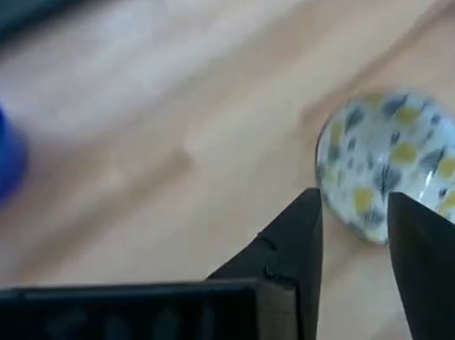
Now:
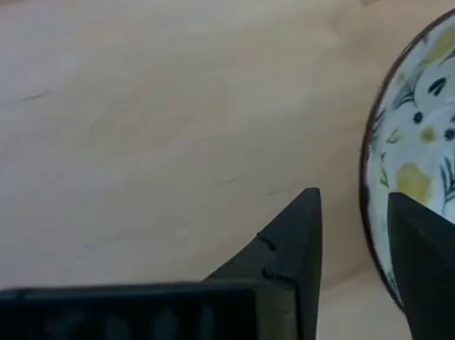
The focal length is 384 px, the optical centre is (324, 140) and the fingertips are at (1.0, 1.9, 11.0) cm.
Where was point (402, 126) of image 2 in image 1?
[344, 168]
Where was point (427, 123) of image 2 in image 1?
[356, 163]
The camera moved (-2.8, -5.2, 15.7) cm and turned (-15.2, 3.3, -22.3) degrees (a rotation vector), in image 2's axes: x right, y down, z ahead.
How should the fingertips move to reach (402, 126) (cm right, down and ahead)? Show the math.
In image 1: (344, 168)
Lens distortion: small
Without the rotation = (344, 168) rotated by (15.2, -3.3, 22.3) degrees = (330, 69)
Shift in x = 330 - 402 = -72 px
Pixels from centre = 330 - 324 = 6 px
Depth = (focal length × move right - pixels from centre × move ahead) / shift = (384 × (-2.8) - 6 × 15.7) / (-72) = (-1075.2 - 94.2) / (-72) = -1169.4 / (-72) = 16.2 cm
Right of the camera = (x - centre x) × depth / focal length = (402 - 324) × 16.2 / 384 = 3.3 cm
Down from the camera = (y - centre y) × depth / focal length = (126 - 140) × 16.2 / 384 = -0.6 cm
From the fingertips = (right, down, depth) - fingertips = (3.3, -0.6, 16.2) - (1.0, 1.9, 11.0) = (2.3, -2.5, 5.2) cm
Would the fingertips close on that exact spot? no
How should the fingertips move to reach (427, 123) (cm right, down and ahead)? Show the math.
In image 1: (356, 163)
Lens distortion: small
Without the rotation = (356, 163) rotated by (15.2, -3.3, 22.3) degrees = (343, 69)
Shift in x = 343 - 427 = -84 px
Pixels from centre = 343 - 324 = 19 px
Depth = (focal length × move right - pixels from centre × move ahead) / shift = (384 × (-2.8) - 19 × 15.7) / (-84) = (-1075.2 - 298.3) / (-84) = -1373.5 / (-84) = 16.4 cm
Right of the camera = (x - centre x) × depth / focal length = (427 - 324) × 16.4 / 384 = 4.4 cm
Down from the camera = (y - centre y) × depth / focal length = (123 - 140) × 16.4 / 384 = -0.7 cm
From the fingertips = (right, down, depth) - fingertips = (4.4, -0.7, 16.4) - (1.0, 1.9, 11.0) = (3.4, -2.6, 5.4) cm
Would the fingertips close on that exact spot? no
